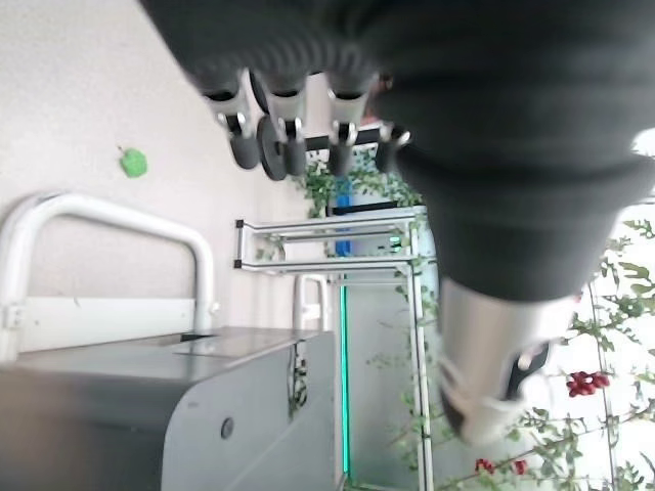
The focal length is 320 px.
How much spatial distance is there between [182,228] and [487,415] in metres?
0.845

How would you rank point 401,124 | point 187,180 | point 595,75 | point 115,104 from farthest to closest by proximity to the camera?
point 187,180, point 115,104, point 401,124, point 595,75

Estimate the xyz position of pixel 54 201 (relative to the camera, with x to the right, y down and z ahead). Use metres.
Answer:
(-0.435, -0.096, 0.507)

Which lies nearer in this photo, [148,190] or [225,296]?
[148,190]

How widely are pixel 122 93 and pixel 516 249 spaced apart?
81.4 cm

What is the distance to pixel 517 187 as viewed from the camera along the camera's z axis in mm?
60

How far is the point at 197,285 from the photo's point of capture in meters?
0.879

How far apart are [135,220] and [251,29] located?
2.340ft

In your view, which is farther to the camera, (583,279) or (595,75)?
(583,279)

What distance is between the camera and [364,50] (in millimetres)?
69

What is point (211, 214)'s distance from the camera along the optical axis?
92.6 cm

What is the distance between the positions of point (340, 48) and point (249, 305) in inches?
43.47

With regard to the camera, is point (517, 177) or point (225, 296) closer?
point (517, 177)

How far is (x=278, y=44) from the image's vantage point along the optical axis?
0.080 meters

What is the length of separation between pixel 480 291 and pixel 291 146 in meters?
0.134

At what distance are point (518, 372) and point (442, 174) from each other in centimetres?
5.9

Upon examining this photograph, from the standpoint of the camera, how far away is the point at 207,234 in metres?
0.902

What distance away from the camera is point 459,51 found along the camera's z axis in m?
0.053

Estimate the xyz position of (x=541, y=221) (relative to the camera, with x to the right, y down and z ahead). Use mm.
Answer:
(40, -8, 63)

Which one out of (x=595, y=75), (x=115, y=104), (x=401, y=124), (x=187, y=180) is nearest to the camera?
(x=595, y=75)

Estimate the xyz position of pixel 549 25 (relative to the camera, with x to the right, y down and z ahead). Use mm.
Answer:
(31, -34, 46)

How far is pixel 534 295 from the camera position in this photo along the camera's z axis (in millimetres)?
73

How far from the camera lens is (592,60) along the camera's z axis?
0.157 feet
